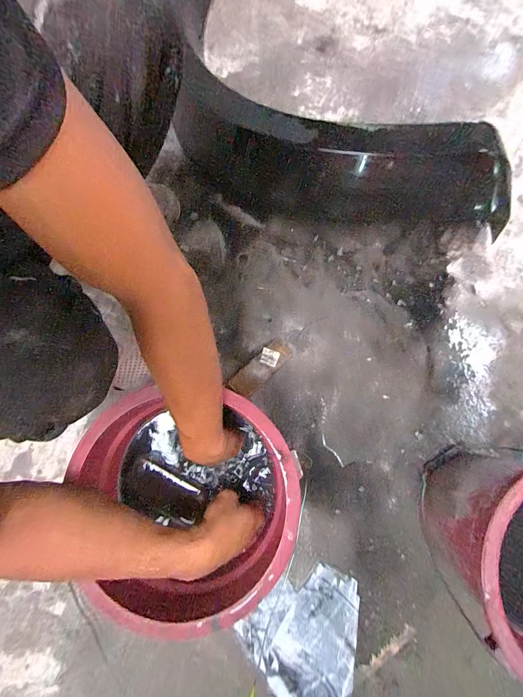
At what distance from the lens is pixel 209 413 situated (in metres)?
0.32

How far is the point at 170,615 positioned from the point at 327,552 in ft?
1.02

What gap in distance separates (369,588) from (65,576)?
19.91 inches

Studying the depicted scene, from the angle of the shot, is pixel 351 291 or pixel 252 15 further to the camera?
pixel 252 15

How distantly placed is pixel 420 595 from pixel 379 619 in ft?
0.28

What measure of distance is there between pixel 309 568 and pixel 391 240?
26.10 inches

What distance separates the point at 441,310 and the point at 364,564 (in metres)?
0.51

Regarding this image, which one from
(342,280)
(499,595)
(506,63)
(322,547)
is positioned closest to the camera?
(499,595)

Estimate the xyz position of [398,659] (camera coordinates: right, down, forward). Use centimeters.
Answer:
(24.2, 54.7, 51.6)

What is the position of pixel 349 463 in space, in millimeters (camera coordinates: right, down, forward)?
(169, 220, 562)

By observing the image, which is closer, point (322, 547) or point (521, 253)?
point (322, 547)

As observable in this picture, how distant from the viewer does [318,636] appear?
1.710 feet

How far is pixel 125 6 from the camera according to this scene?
293mm

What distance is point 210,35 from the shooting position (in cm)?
76.2

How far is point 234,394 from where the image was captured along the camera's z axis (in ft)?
1.19

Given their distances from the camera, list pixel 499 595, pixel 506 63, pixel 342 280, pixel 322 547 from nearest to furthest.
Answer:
pixel 499 595
pixel 322 547
pixel 342 280
pixel 506 63

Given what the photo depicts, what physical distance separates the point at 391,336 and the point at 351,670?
0.59 meters

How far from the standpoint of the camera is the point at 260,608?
1.750 feet

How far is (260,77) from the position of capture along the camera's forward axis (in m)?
0.72

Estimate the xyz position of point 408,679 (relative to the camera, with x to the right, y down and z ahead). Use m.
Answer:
(0.255, 0.573, 0.507)

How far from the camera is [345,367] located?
1.928 feet

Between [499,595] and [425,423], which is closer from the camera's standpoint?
[499,595]

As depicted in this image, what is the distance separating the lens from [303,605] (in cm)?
52.8
